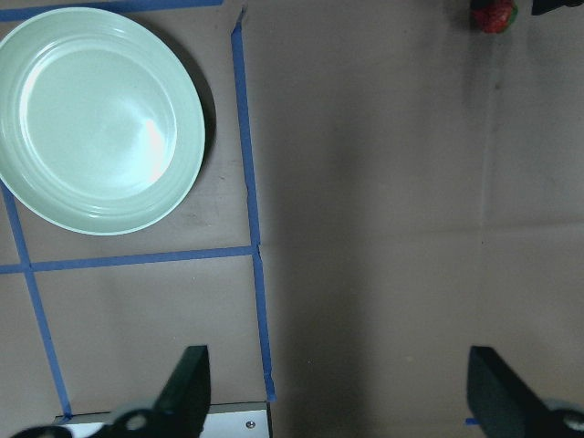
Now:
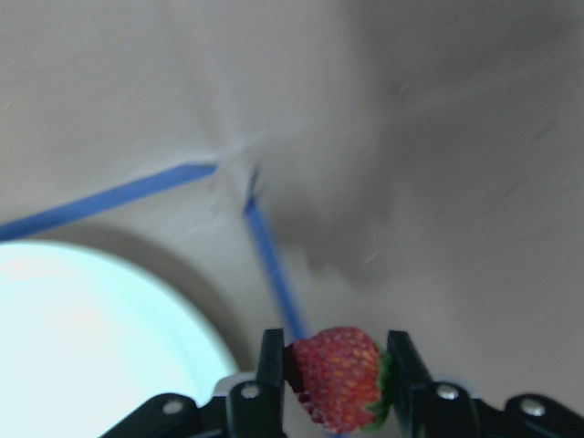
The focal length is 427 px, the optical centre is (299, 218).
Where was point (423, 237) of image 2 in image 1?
[332, 65]
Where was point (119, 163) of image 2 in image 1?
out of view
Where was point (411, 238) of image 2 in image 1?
[325, 64]
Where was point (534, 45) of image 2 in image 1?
out of view
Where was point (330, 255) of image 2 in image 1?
[277, 62]
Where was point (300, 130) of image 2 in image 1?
out of view
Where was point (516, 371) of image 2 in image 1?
[368, 166]
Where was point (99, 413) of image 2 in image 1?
[113, 130]
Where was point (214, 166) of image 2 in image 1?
out of view
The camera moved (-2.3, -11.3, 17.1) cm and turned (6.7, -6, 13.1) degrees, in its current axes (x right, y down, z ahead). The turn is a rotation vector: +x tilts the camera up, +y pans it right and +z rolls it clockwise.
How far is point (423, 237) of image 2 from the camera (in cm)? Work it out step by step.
Same point in image 1: (332, 65)
Lens distortion: small
Without the rotation = (332, 65) rotated by (-6.7, 6, -13.1) degrees = (346, 109)
Parallax in y = 109 - 237 = -128 px
Pixels from centre = 109 - 218 = -109 px
Depth = (focal length · move down - pixels from centre · move ahead) / parallax = (427 · (-11.3) - (-109) · 17.1) / (-128) = (-4825.1 - (-1863.9)) / (-128) = -2961.2 / (-128) = 23.1 cm
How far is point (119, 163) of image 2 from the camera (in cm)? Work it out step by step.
Same point in image 1: out of view, so can't triangulate
Depth ≈ 22.1 cm
